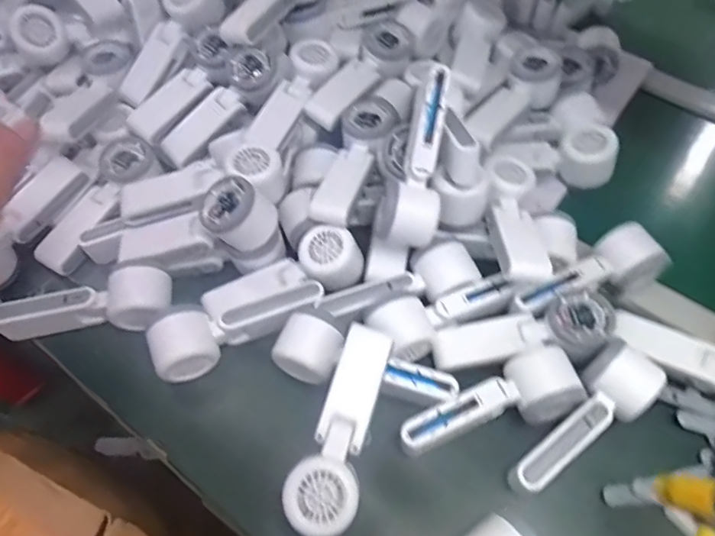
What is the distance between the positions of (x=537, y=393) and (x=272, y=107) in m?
0.395

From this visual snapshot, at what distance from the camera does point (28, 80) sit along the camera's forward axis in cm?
59.9

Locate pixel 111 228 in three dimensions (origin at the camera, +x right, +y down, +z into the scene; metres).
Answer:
(-0.256, -0.041, 0.543)

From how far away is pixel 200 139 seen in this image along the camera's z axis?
0.583 metres

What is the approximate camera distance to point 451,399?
45.5 cm

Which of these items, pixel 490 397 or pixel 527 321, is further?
pixel 527 321

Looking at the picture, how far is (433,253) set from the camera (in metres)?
0.521

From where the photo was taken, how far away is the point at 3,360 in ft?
3.422

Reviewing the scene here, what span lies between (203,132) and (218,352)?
25.5cm

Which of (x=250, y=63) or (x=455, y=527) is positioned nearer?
(x=455, y=527)

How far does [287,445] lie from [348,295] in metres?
0.149

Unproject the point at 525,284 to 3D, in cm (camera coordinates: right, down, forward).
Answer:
(16.4, 1.6, 51.0)

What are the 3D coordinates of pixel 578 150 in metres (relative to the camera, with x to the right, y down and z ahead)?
(0.237, -0.127, 0.559)

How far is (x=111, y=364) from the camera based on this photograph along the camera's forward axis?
0.542 meters

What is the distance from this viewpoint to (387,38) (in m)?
0.613

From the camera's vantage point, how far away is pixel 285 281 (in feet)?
1.677

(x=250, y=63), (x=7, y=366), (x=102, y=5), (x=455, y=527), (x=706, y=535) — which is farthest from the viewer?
(x=7, y=366)

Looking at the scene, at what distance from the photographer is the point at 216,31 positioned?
571 mm

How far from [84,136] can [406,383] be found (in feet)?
1.405

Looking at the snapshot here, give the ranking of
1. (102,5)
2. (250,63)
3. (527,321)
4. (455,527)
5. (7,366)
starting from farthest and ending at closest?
(7,366)
(102,5)
(250,63)
(527,321)
(455,527)

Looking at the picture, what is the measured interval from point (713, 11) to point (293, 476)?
0.950 metres

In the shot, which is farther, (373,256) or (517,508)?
(373,256)

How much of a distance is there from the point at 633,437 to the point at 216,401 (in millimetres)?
384
